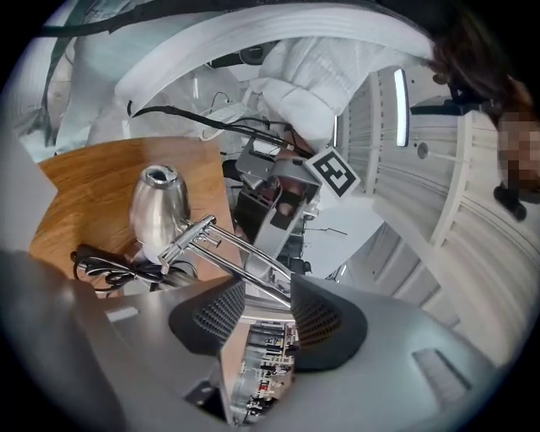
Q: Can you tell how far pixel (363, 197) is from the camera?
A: ~2.31 meters
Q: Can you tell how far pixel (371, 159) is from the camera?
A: ~2.27 meters
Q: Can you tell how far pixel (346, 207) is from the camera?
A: ~2.52 meters
